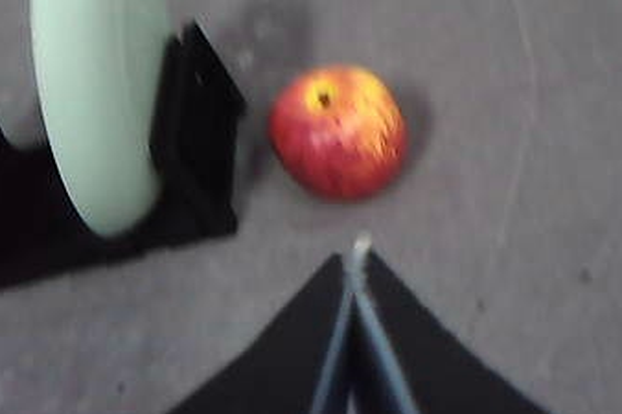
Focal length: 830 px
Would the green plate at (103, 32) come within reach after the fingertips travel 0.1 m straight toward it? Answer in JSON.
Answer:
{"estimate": false}
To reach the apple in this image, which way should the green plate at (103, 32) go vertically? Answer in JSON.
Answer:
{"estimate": "down"}
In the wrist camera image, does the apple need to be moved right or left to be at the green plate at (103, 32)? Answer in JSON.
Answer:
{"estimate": "left"}
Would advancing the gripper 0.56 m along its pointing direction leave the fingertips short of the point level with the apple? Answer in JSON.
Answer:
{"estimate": false}
